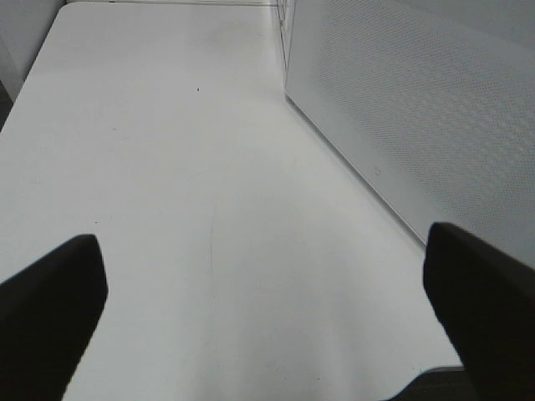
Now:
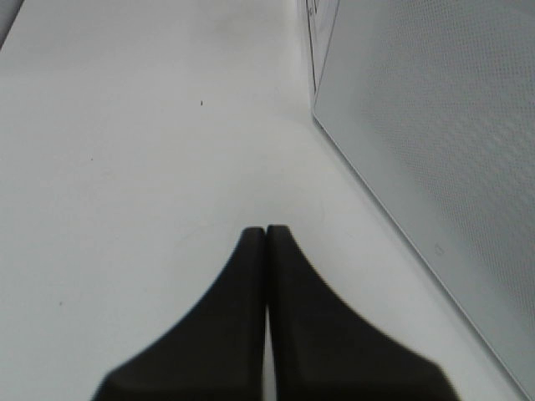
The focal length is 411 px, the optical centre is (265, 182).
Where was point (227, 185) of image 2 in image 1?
[221, 144]
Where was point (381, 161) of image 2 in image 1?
[334, 116]
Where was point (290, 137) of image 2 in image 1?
[268, 111]
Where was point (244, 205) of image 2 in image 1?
[234, 157]
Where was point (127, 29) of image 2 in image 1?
[138, 40]
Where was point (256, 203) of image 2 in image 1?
[243, 155]
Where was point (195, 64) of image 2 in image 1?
[192, 63]
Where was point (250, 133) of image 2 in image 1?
[237, 109]
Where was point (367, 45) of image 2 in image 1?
[316, 29]
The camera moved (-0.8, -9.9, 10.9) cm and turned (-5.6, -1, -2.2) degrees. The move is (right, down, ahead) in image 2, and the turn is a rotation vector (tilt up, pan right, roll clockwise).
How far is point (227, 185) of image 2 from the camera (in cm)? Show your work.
Match in image 1: (221, 144)
Lens distortion: small
Without the rotation = (221, 144) rotated by (5.6, 1, 2.2) degrees = (230, 102)
Disparity in y = 102 - 185 = -83 px
Pixels from centre = 102 - 182 = -80 px
Depth = (focal length × move down - pixels from centre × move ahead) / disparity = (411 × (-9.9) - (-80) × 10.9) / (-83) = (-4068.9 - (-872)) / (-83) = -3196.9 / (-83) = 38.5 cm
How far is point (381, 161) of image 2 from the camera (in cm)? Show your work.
Match in image 1: (334, 116)
Lens distortion: small
Without the rotation = (334, 116) rotated by (5.6, 1, 2.2) degrees = (346, 77)
Disparity in y = 77 - 161 = -84 px
Pixels from centre = 77 - 182 = -105 px
Depth = (focal length × move down - pixels from centre × move ahead) / disparity = (411 × (-9.9) - (-105) × 10.9) / (-84) = (-4068.9 - (-1144.5)) / (-84) = -2924.4 / (-84) = 34.8 cm
